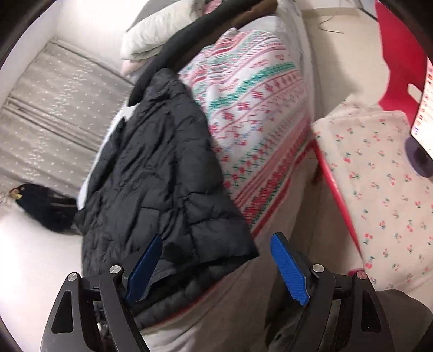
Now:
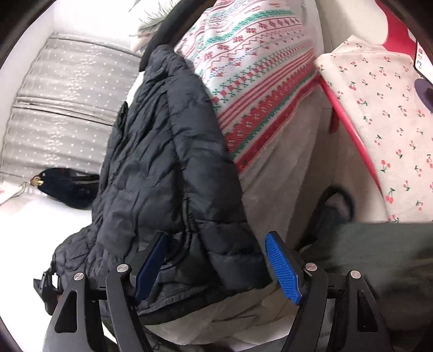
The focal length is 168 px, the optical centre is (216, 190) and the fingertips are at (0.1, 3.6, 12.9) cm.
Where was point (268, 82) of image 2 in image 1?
[270, 164]
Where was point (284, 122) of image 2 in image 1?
[279, 203]
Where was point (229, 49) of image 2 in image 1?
[234, 120]
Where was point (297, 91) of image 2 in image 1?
[293, 164]
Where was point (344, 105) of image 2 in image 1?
[336, 178]
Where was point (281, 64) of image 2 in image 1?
[282, 138]
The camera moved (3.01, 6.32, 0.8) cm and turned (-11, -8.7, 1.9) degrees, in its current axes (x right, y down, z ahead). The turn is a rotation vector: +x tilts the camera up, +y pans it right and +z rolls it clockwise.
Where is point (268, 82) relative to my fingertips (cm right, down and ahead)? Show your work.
In image 1: (270, 164)
Lens distortion: too large to triangulate
Depth ≈ 17.1 cm
Right of the camera ≈ 6.5 cm
Down from the camera ≈ -13.5 cm
Offset = (right, down, depth) - fingertips = (6.5, -13.5, 17.1) - (0.1, 3.6, 12.9) = (6.4, -17.1, 4.2) cm
If I closed now, would that point be between the fingertips? no
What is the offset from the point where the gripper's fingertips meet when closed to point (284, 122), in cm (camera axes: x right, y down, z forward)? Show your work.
In image 1: (279, 203)
Lens distortion: too large to triangulate
Depth ≈ 19.5 cm
Right of the camera ≈ 8.9 cm
Down from the camera ≈ -9.0 cm
Offset = (right, down, depth) - fingertips = (8.9, -9.0, 19.5) - (0.1, 3.6, 12.9) = (8.8, -12.6, 6.6) cm
If I closed now, would that point be between the fingertips? no
